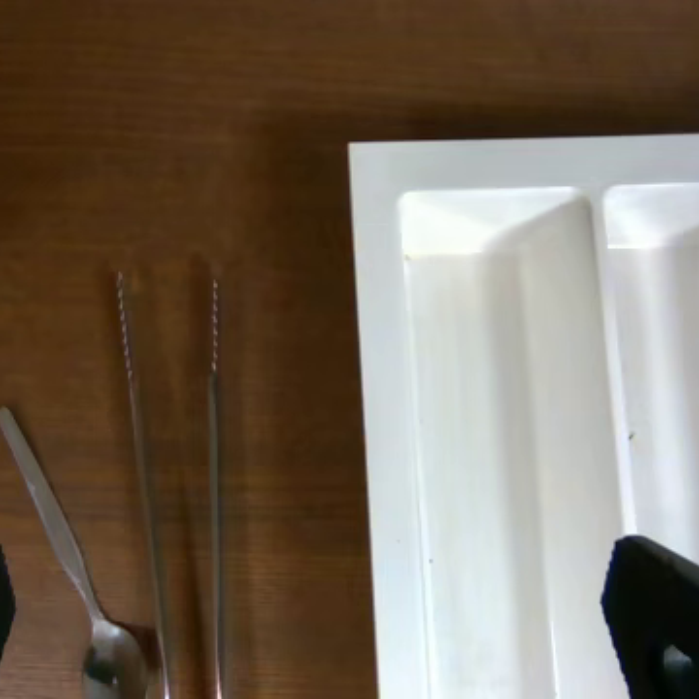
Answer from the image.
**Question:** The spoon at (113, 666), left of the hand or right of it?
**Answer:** Pretty sure it's left.

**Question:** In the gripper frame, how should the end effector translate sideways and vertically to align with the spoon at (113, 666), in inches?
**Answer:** Aligning the claw with the spoon at (113, 666) in the gripper's own frame takes 3.2 in to the left and 6.1 in down.

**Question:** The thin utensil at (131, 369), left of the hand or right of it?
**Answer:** Pretty sure it's left.

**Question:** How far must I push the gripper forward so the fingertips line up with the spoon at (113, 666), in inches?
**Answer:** I'd say 4.0 in.

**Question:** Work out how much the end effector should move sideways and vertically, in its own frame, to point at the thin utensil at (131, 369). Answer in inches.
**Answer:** The gripper should go 3.1 in to the left and 2.2 in down.

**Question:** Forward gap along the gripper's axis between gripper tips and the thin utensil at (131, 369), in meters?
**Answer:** 0.170 m from the fingertips.

